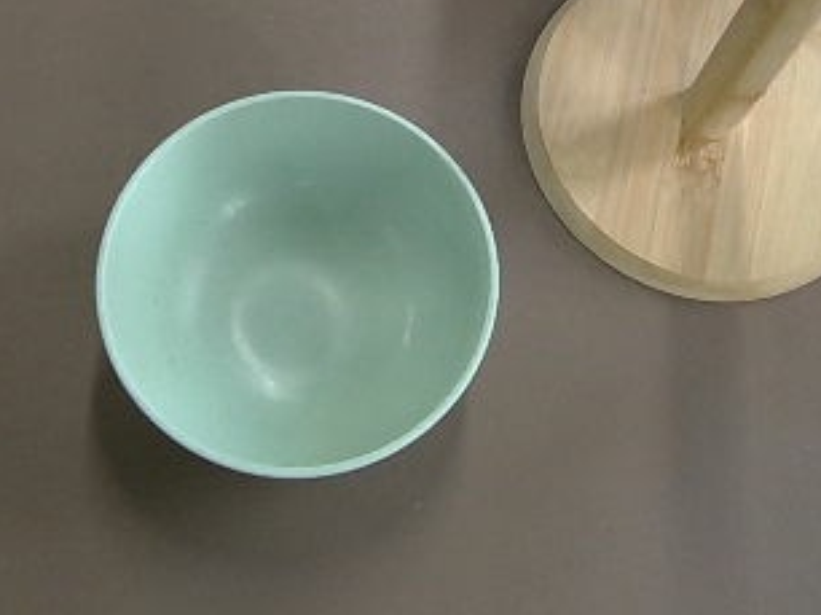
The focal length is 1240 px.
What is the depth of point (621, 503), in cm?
44.7
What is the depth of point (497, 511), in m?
0.443
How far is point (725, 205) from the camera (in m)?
0.482
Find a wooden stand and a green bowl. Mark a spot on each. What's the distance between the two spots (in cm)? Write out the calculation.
Wooden stand: at (704, 106), depth ≈ 47.1 cm
Green bowl: at (299, 253), depth ≈ 46.1 cm
Gap across the image ≈ 16.3 cm
Depth gap = 47.1 − 46.1 = 1.0 cm
Total distance = √(gap across the image² + depth gap²) = √(16.3² + 1.0²) = 16.3 cm
